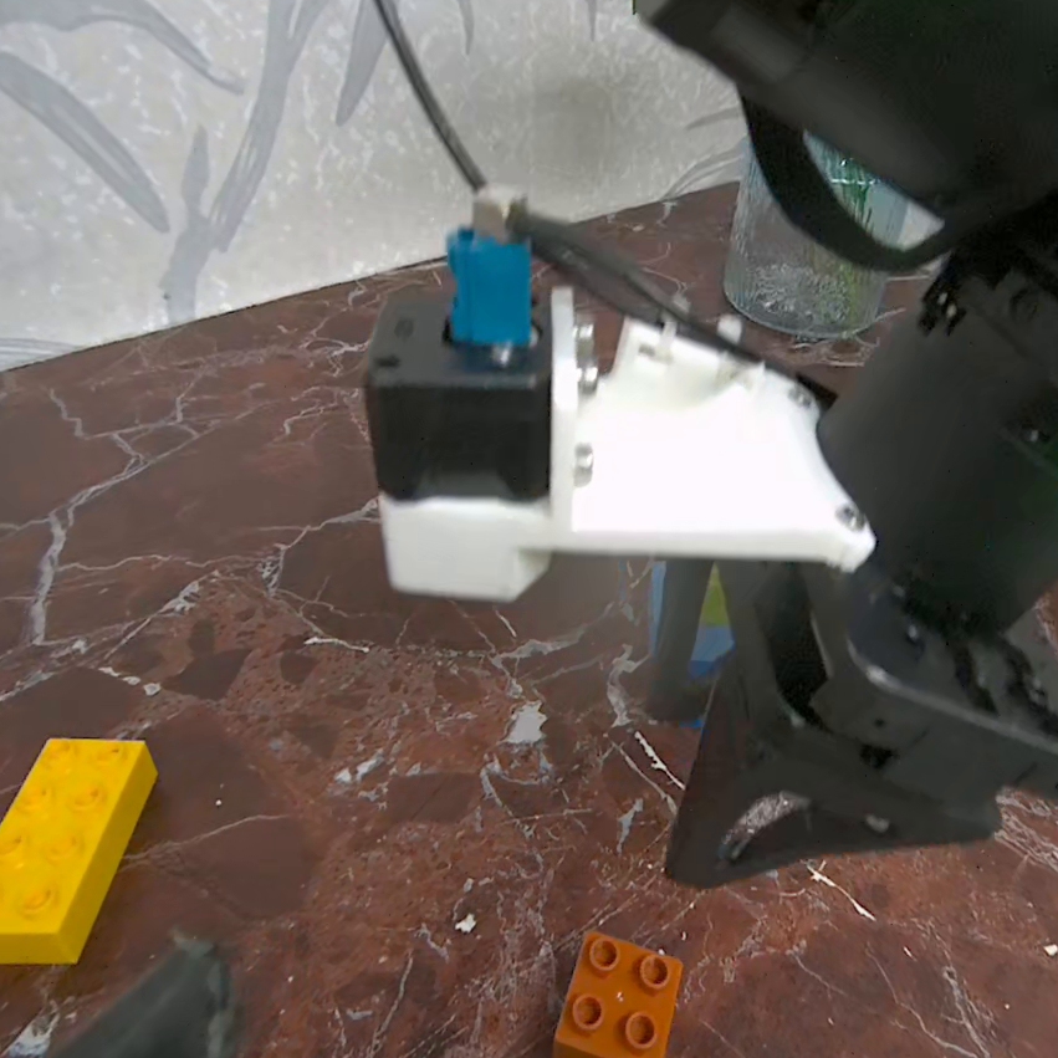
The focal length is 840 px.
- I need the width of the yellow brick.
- Approximately 3.8 cm.
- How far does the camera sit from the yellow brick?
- Approximately 25.4 cm.
